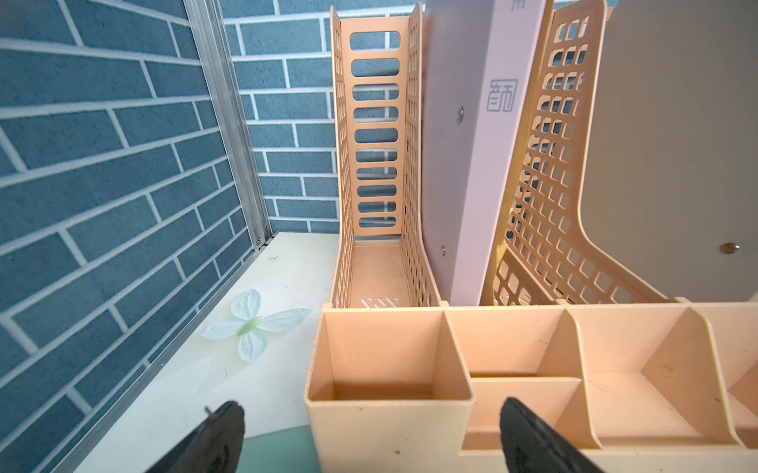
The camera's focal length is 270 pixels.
which way to nudge the arm for the organizer at (383,273), left or right Answer: right
If the hand keeps moving straight where it points, how far until the fingertips are level with the organizer at (383,273)? Answer: 25.6 centimetres
